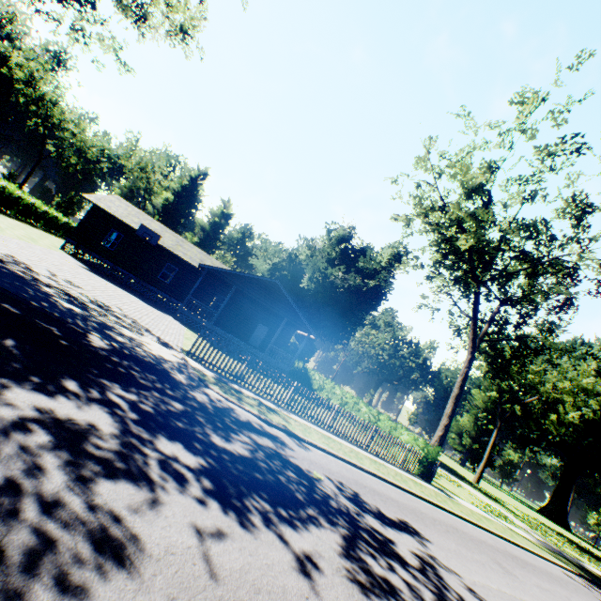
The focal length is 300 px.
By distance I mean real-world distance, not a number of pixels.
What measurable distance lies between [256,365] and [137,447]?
8.72 metres

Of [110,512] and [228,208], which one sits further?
[228,208]

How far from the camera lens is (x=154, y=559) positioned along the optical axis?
9.37ft

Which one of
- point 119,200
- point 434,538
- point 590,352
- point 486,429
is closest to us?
point 434,538

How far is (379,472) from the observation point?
1158 cm

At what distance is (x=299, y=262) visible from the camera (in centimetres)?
4378

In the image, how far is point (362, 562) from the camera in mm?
4871

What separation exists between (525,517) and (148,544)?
139 feet

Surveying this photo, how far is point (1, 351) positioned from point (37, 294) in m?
4.74

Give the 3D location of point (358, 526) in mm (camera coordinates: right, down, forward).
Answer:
(1174, 4592, 6109)

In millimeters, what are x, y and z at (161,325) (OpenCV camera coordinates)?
(-7527, 1343, 16219)

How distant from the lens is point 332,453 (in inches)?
412

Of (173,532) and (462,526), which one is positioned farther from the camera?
(462,526)

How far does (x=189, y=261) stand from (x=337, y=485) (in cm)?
2258

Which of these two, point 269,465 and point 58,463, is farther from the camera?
point 269,465

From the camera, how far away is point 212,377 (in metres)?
10.8

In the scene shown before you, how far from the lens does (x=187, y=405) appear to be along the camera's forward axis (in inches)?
280

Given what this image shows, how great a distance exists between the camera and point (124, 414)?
5.06 metres

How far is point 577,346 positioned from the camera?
5600 centimetres

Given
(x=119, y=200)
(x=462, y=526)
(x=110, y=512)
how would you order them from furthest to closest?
(x=119, y=200), (x=462, y=526), (x=110, y=512)

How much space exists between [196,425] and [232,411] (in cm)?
241

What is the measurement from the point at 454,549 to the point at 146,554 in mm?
8928

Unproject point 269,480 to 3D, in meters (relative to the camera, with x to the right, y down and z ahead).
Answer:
(-0.61, 3.48, 5.81)
